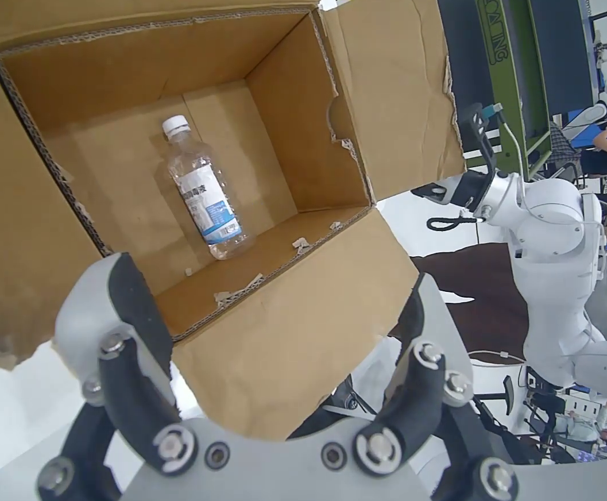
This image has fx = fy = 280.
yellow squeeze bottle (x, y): Not in the image
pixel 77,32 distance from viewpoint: 168mm
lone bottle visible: Yes
